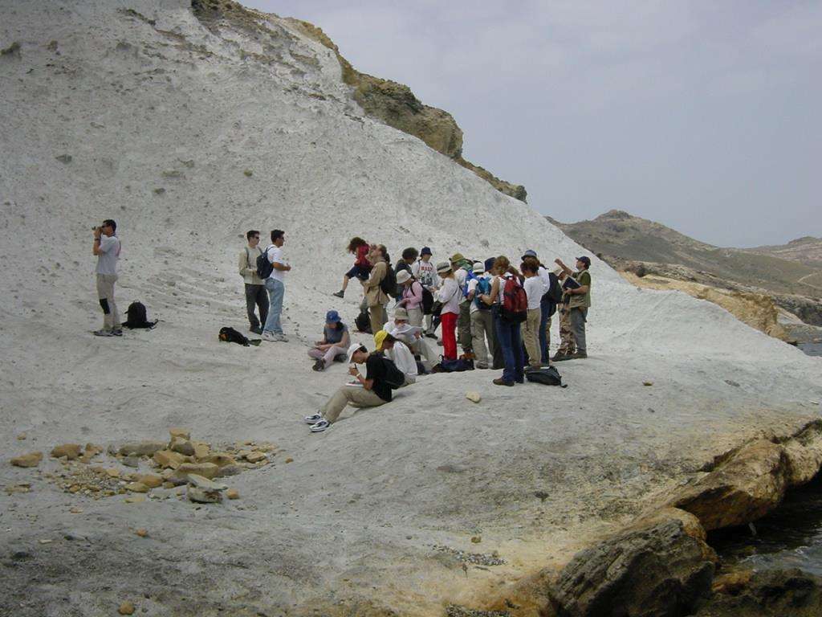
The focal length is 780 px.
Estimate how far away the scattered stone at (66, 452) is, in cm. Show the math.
Opposite edges: (50, 452), (82, 452)
Actual span ≈ 31.0 cm
Apparent span = 82 − 50 = 32 px
Depth = focal length × actual span / apparent span = 780 × 31.0 / 32 = 755.6 cm
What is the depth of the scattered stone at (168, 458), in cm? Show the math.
Opposite edges: (153, 455), (181, 463)
Actual span ≈ 29.6 cm
Apparent span = √((181 − 153)² + (463 − 455)²) = 29 px
Depth = focal length × actual span / apparent span = 780 × 29.6 / 29 = 796.1 cm
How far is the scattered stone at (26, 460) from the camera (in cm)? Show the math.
Opposite edges: (10, 464), (43, 457)
Actual span ≈ 31.5 cm
Apparent span = √((43 − 10)² + (464 − 457)²) = 34 px
Depth = focal length × actual span / apparent span = 780 × 31.5 / 34 = 722.6 cm
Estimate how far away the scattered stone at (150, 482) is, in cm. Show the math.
Opposite edges: (138, 480), (163, 480)
Actual span ≈ 23.8 cm
Apparent span = 163 − 138 = 25 px
Depth = focal length × actual span / apparent span = 780 × 23.8 / 25 = 742.6 cm
